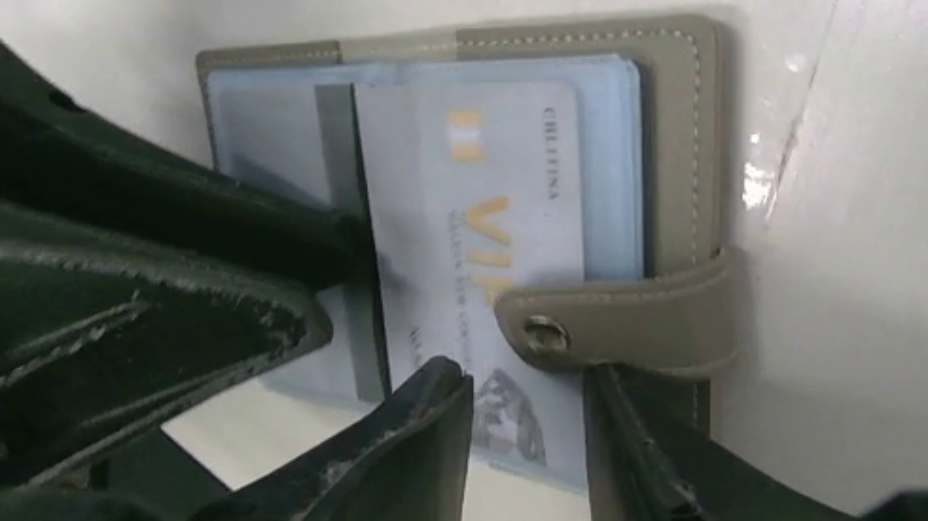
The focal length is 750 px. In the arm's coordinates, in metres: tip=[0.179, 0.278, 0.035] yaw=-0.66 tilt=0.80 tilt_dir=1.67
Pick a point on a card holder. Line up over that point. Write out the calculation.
Card holder: at (667, 323)
Where the gripper would land: (553, 357)
Gap right in the image: about 0.026 m
Gap up in the image: about 0.014 m
Image right, in the arm's axes = (cos(yaw), sin(yaw)) = (cos(-0.66), sin(-0.66)) = (0.790, -0.613)
Image up, in the arm's axes = (-sin(yaw), cos(yaw)) = (0.613, 0.790)
Move = gap right * image right + gap up * image up = 0.026 * (0.790, -0.613) + 0.014 * (0.613, 0.790) = (0.029, -0.005) m
New position = tip + move = (0.179, 0.278) + (0.029, -0.005) = (0.208, 0.273) m
Length of the move = sqrt(0.029^2 + (-0.005)^2) = 0.029 m
Lined up already (within 0.02 m)? 0.029 >= 0.02, so no
